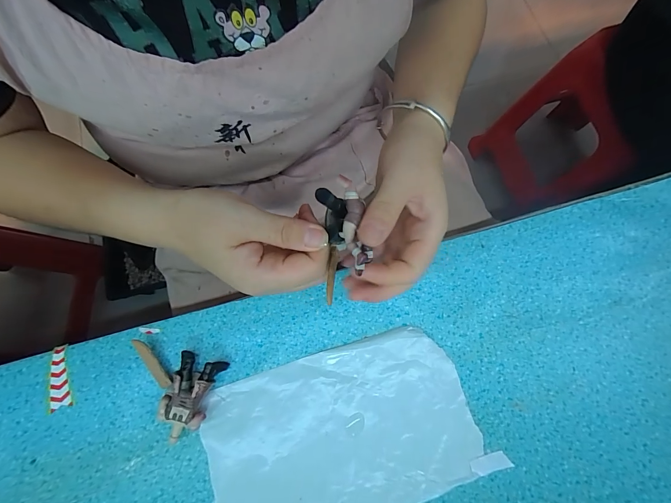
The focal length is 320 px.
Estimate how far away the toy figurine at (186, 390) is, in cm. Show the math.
Edges: (133, 339), (174, 441)
Real span: about 8.4 cm
Span in pixels = sqrt((174 - 133)^2 + (441 - 339)^2) = 110 px
Depth = focal length * real span / span in pixels = 320 * 8.4 / 110 = 24.4 cm
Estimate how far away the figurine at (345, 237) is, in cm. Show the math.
Edges: (318, 187), (331, 304)
Real span: about 7.8 cm
Span in pixels = sqrt((331 - 318)^2 + (304 - 187)^2) = 118 px
Depth = focal length * real span / span in pixels = 320 * 7.8 / 118 = 21.2 cm
